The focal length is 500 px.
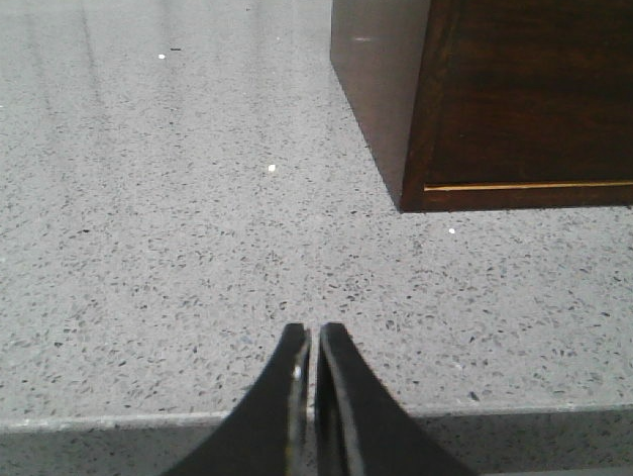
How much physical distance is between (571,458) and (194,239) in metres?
0.17

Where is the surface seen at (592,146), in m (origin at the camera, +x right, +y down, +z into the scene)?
(0.128, -0.043, 0.231)

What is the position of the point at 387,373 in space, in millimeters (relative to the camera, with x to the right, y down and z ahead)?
(24, 45, 170)

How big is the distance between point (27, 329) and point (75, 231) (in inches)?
2.28

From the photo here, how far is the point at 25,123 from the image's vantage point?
0.31m

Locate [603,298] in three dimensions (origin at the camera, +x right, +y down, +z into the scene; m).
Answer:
(0.113, 0.024, 0.200)

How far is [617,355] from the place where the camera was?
178 mm

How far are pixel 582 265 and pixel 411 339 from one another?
9.0cm

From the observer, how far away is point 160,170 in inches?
10.67

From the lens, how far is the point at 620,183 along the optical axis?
245mm

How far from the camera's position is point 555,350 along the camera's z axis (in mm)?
179

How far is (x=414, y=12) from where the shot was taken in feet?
0.68

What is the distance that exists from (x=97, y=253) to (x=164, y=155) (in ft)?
0.29

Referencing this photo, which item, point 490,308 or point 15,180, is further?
point 15,180

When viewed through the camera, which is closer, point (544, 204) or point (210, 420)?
point (210, 420)

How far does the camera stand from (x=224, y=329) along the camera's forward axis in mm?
183

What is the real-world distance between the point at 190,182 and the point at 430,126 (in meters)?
0.13

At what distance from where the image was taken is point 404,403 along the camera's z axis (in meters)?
0.16

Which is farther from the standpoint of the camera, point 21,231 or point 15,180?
point 15,180

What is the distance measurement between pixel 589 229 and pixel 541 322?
7.4cm

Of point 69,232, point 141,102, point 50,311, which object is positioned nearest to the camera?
point 50,311

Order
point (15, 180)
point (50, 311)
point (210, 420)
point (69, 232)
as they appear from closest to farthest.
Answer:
point (210, 420) < point (50, 311) < point (69, 232) < point (15, 180)

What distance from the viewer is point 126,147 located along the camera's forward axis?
0.29 m
